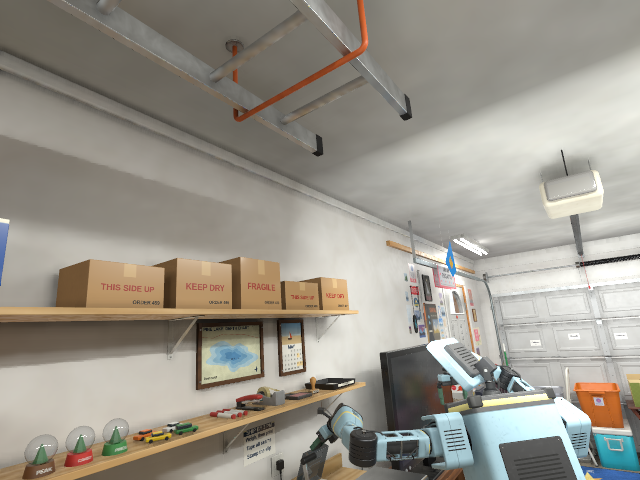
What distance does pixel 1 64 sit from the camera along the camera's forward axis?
1.138 m

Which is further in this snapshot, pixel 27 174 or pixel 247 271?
pixel 247 271

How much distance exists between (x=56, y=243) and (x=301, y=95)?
1023 millimetres

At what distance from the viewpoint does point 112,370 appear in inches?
48.81

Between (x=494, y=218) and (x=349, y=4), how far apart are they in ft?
9.533

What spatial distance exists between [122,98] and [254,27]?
63.7cm

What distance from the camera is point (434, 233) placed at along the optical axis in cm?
387.7

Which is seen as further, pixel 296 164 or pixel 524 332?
pixel 524 332

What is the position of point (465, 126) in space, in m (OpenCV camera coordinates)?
(0.718, -0.560, 1.803)

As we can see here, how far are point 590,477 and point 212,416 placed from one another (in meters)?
4.352

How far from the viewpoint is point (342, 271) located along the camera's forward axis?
2.566 meters

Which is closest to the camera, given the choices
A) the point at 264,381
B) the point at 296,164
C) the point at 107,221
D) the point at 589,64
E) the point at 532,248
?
the point at 107,221

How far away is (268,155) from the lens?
1.945 m

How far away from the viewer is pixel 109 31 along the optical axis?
0.788 m

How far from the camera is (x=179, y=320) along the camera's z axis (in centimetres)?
147.8

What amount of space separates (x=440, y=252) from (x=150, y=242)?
3.752 meters

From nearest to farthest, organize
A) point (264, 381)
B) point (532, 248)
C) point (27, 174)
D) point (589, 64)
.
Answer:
1. point (27, 174)
2. point (589, 64)
3. point (264, 381)
4. point (532, 248)

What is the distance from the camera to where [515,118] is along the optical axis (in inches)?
69.48

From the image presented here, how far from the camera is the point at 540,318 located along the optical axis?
16.782 ft

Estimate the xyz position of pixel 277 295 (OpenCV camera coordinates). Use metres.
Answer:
(-0.193, 0.252, 1.659)

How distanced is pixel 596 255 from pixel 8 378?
19.558 feet

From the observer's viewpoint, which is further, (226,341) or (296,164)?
(296,164)

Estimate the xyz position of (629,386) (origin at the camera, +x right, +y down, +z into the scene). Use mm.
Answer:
(3536, 1674, 4176)
